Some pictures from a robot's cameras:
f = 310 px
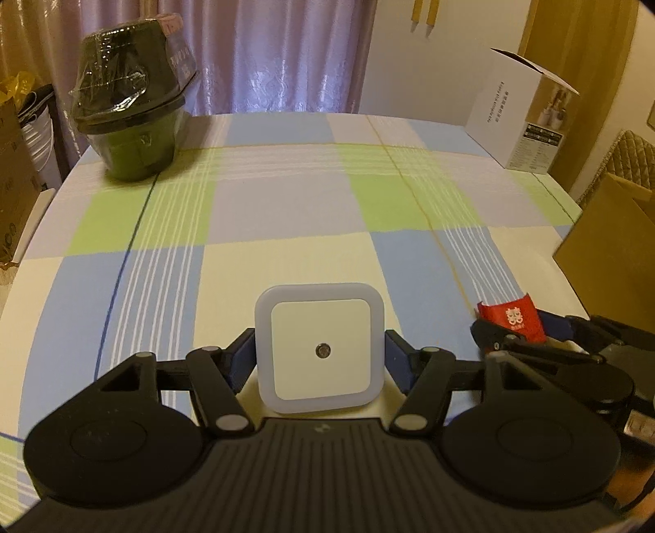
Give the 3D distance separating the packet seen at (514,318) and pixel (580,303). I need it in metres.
0.149 m

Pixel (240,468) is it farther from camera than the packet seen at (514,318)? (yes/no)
no

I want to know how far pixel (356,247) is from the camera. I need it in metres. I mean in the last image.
0.263 m

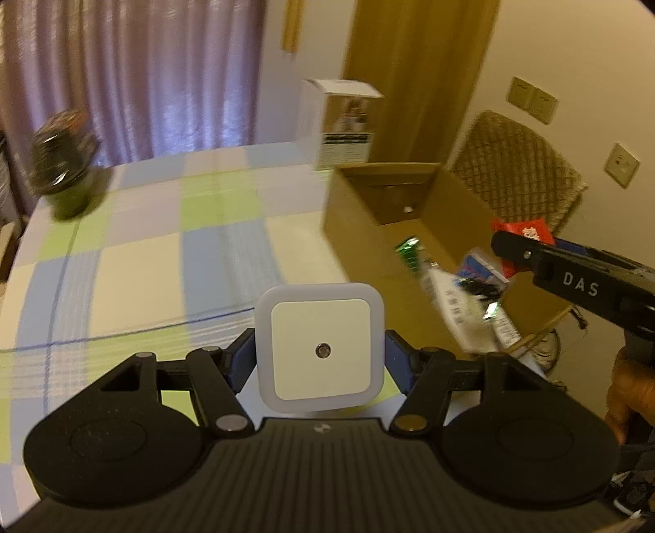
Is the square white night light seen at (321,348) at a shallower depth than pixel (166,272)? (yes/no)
yes

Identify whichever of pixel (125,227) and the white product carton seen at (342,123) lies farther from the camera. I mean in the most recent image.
the white product carton seen at (342,123)

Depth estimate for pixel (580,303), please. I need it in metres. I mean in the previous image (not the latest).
0.250 m

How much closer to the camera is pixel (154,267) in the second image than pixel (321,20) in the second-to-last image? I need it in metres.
0.528 m

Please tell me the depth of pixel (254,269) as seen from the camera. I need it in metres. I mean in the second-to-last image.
0.234 m

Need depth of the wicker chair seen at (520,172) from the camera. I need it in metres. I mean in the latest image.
0.718 m

